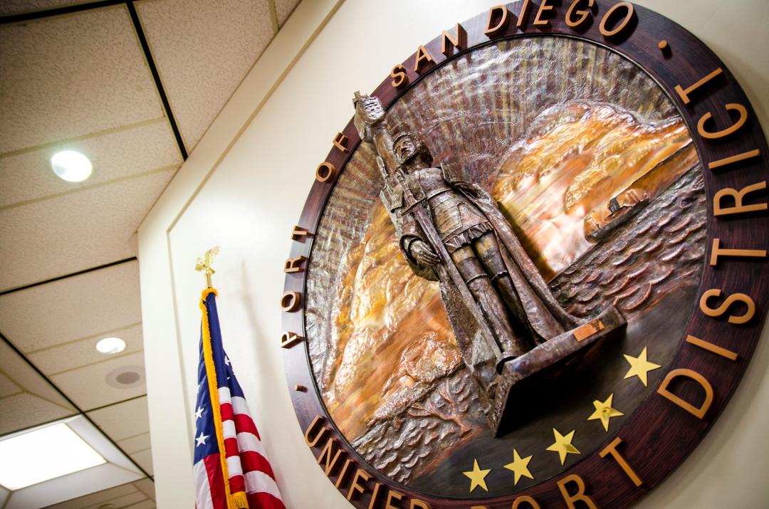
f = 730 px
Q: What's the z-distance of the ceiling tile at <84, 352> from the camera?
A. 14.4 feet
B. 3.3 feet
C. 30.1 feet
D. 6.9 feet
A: A
